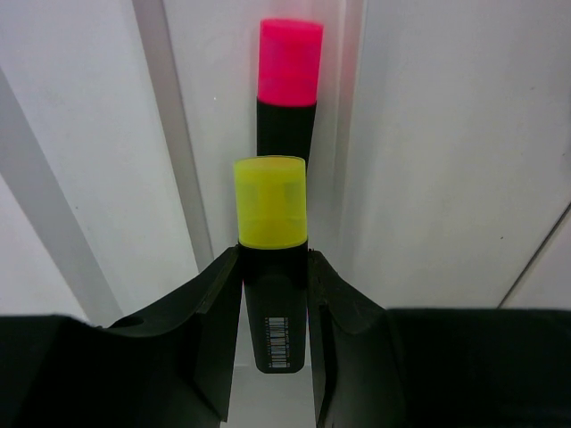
The surface at (544, 374) — depth?

32 millimeters, roughly.

Is the surface at (173, 64) located more distant from the camera compared to the surface at (154, 281)? (Y/N)

N

Is the surface at (20, 255) nearer the camera than the surface at (527, 111) is? (Y/N)

N

Give the depth of the surface at (57, 14) relative to the camera.

About 145 millimeters.

400 millimeters — is the surface at (118, 122) closer than that to the camera? (Y/N)

Y

I'm wondering how far the surface at (20, 255) is from the surface at (154, 281).

They're about 89 millimeters apart.

